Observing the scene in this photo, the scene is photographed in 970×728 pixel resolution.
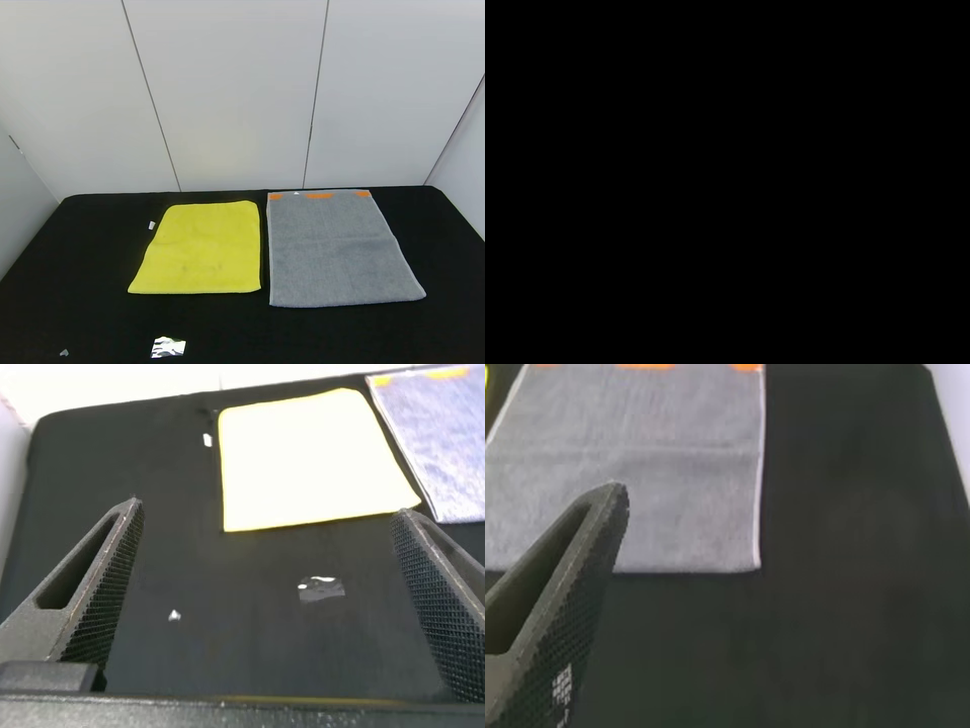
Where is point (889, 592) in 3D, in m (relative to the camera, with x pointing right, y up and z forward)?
(0.158, -0.045, 0.488)

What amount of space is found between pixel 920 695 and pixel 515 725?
413 millimetres

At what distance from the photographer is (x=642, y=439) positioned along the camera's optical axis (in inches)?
24.40

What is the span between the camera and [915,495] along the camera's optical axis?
1.834ft

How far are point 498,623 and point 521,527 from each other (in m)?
0.486

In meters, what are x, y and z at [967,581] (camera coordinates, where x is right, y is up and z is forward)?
(0.240, -0.035, 0.490)

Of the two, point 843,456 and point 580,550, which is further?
point 843,456

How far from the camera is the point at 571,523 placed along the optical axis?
110 millimetres

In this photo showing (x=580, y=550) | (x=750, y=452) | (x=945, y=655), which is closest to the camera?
(x=580, y=550)

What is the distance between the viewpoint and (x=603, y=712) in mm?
432

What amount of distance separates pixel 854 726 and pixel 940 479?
0.311 m

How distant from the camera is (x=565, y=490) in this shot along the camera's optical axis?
573 millimetres

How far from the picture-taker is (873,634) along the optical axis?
462 mm

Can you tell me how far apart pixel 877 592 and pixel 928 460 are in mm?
202

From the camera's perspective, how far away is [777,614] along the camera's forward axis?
48.0 cm

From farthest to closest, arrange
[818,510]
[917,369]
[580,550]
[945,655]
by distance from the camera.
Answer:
1. [917,369]
2. [818,510]
3. [945,655]
4. [580,550]

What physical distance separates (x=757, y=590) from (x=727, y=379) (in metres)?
0.344

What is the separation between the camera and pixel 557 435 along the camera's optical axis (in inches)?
24.74

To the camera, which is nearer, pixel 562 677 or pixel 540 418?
pixel 562 677

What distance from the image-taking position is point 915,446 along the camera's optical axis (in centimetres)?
60.5

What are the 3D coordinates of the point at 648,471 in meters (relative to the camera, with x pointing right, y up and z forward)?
(-0.088, 0.085, 0.588)

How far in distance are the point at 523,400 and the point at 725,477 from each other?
29.5 cm
